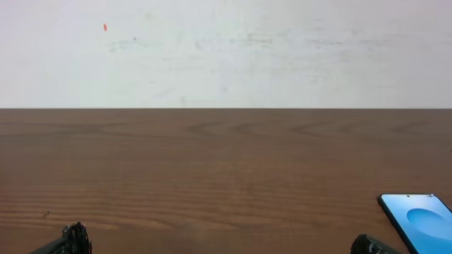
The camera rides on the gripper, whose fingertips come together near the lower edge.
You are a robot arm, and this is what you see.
How far is it from the fingertips to the phone?
A: 31.4 centimetres
B: 17.7 centimetres
-> A
